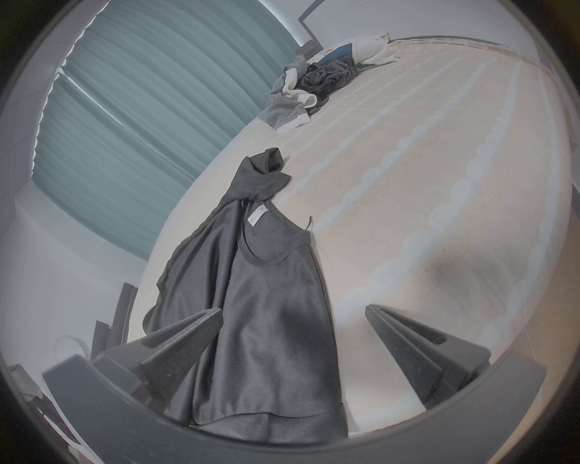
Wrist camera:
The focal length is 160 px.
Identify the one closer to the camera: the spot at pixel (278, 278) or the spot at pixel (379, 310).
spot at pixel (379, 310)
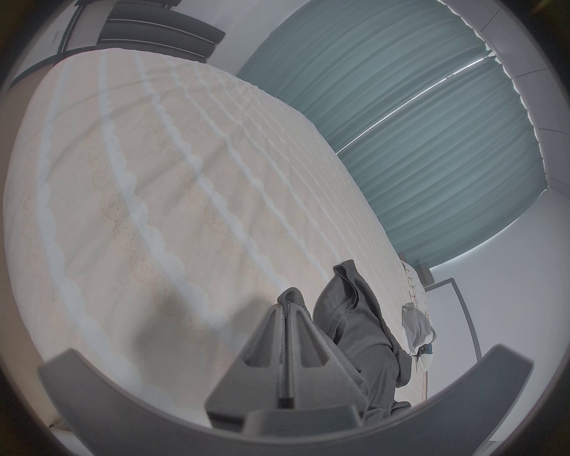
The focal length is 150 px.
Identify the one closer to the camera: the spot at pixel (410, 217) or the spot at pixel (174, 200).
spot at pixel (174, 200)
